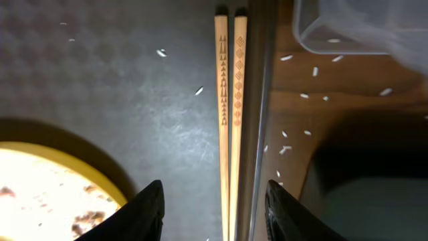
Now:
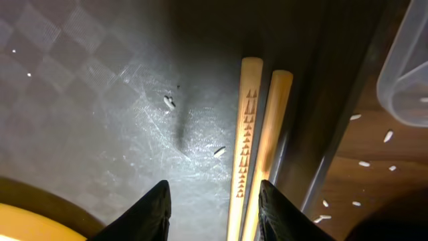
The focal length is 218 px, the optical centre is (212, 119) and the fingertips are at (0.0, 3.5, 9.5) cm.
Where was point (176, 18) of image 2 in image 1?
out of view
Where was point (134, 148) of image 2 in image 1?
[140, 91]
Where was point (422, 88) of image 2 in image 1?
[328, 30]
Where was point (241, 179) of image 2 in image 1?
[223, 107]
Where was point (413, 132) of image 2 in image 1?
[333, 66]
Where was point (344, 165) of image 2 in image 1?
[289, 99]
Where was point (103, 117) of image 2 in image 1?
[119, 68]
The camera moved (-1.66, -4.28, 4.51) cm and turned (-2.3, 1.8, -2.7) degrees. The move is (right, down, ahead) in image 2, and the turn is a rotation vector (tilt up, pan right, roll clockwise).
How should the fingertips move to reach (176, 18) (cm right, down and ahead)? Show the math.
Same point in image 1: out of view, so can't triangulate
Depth by eye ≈ 7.5 cm
Right of the camera = (x - centre x) · depth / focal length = (176 - 212) · 7.5 / 218 = -1.2 cm
Down from the camera = (y - centre y) · depth / focal length = (18 - 119) · 7.5 / 218 = -3.5 cm
Offset = (right, down, depth) - fingertips = (-1.2, -3.5, 7.5) - (0.0, 3.5, 9.5) = (-1.2, -7.0, -2.0) cm
Between the fingers? no
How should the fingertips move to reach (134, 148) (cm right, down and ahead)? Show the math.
Same point in image 1: (140, 91)
Lens distortion: small
With the camera's turn undone = (140, 91) rotated by (2.3, -1.8, 2.7) degrees = (133, 78)
Shift in y = 78 - 148 = -70 px
Pixels from centre = 78 - 119 = -41 px
Depth = (focal length · move down - pixels from centre · move ahead) / shift = (218 · (-4.28) - (-41) · 4.51) / (-70) = (-933.04 - (-184.91)) / (-70) = -748.13 / (-70) = 10.7 cm
Right of the camera = (x - centre x) · depth / focal length = (134 - 212) · 10.7 / 218 = -3.8 cm
Down from the camera = (y - centre y) · depth / focal length = (148 - 119) · 10.7 / 218 = 1.4 cm
Offset = (right, down, depth) - fingertips = (-3.8, 1.4, 10.7) - (0.0, 3.5, 9.5) = (-3.8, -2.1, 1.2) cm
Between the fingers? no
